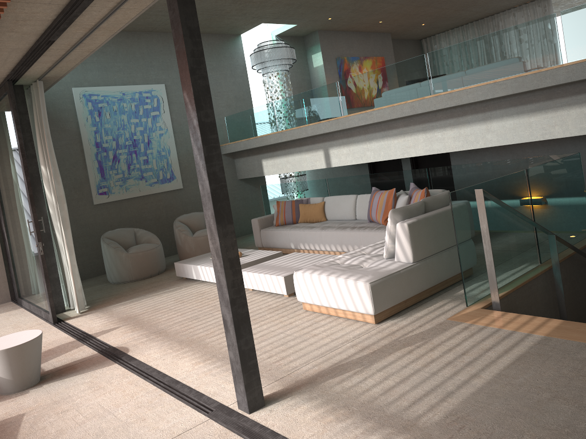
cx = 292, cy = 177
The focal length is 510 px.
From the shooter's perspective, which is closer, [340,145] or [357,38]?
[340,145]

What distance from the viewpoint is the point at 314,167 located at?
8.82 meters

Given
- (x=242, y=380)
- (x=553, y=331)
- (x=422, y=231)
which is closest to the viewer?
(x=242, y=380)

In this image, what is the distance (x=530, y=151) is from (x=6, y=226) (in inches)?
309

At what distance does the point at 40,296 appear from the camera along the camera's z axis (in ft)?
20.8

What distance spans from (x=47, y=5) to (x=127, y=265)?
468cm

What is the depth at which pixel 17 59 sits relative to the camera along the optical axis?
5233 mm

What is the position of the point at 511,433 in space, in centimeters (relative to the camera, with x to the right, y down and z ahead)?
(105, 124, 244)

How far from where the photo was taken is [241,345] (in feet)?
10.0

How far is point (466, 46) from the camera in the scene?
622 cm

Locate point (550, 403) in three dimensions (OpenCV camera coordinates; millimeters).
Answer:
(1339, 1182, 2633)

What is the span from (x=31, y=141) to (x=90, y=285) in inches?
107

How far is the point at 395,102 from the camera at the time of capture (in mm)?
7174

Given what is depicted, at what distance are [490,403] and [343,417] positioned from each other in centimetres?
80

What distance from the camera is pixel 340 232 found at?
6820mm

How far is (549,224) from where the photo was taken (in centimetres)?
529

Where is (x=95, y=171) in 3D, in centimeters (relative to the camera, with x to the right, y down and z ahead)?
(-345, -10, 885)

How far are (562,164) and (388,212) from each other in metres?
2.10

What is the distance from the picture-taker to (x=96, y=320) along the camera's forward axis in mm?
5810

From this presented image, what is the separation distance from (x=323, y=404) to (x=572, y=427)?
51.7 inches

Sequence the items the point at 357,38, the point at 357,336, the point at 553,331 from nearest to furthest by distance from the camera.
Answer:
the point at 553,331 → the point at 357,336 → the point at 357,38

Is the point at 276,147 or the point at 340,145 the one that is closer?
the point at 340,145

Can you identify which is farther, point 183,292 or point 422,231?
point 183,292
